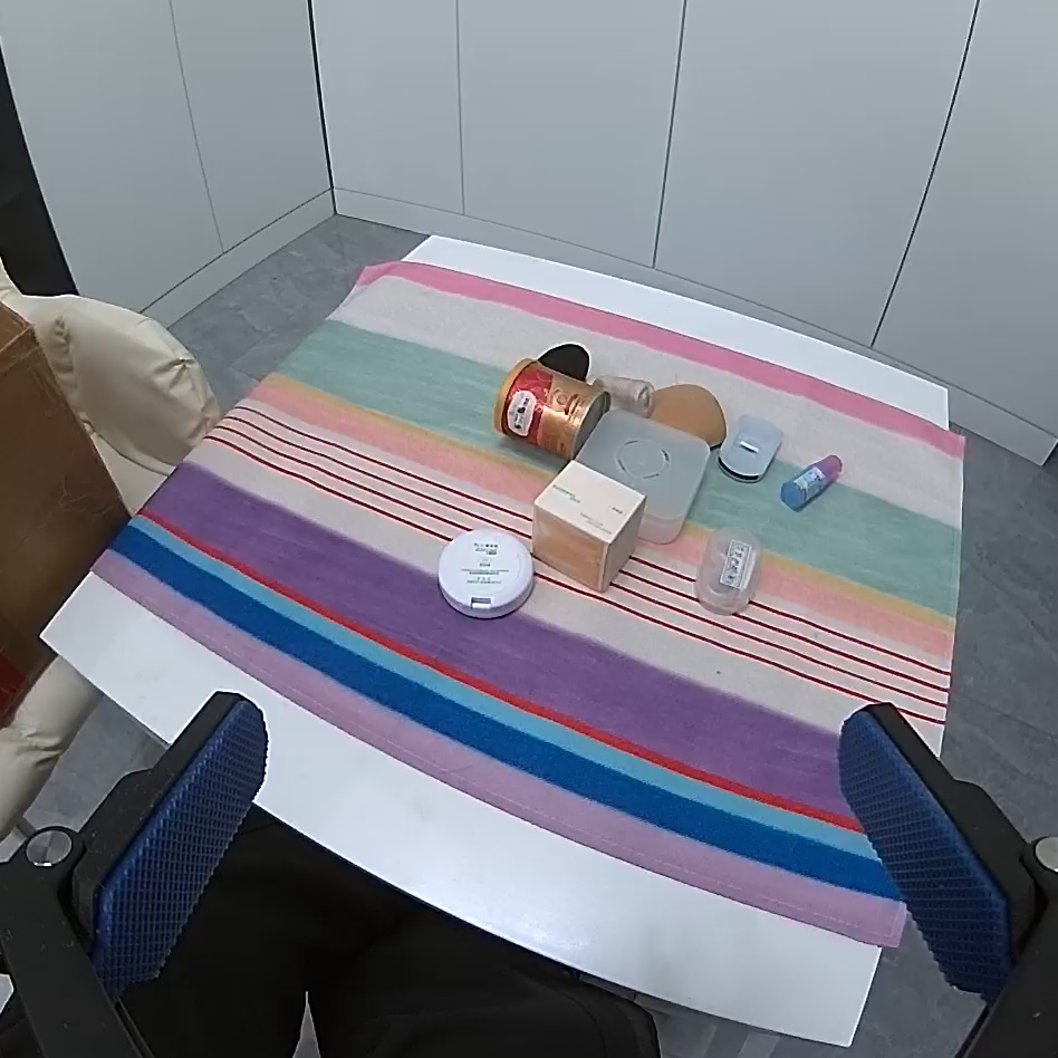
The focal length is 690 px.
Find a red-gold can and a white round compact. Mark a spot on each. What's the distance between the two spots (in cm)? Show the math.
Red-gold can: at (547, 409), depth ≈ 44.4 cm
White round compact: at (486, 570), depth ≈ 39.8 cm
Gap across the image ≈ 10.7 cm
Depth gap = 44.4 − 39.8 = 4.6 cm
Total distance = √(gap across the image² + depth gap²) = √(10.7² + 4.6²) = 11.6 cm
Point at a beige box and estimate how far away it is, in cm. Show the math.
Location: (585, 520)
Edge pixels: (561, 569), (607, 478)
Span in the image = √((607 − 561)² + (569 − 478)²) = 102 px
True span ≈ 6.1 cm
Depth = focal length × true span ÷ span in the image = 690 × 6.1 ÷ 102 = 41.3 cm
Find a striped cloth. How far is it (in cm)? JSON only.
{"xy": [659, 731], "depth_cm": 35.4}
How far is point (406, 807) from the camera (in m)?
0.323
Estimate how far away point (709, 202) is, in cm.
117.7
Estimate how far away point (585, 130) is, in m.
1.189
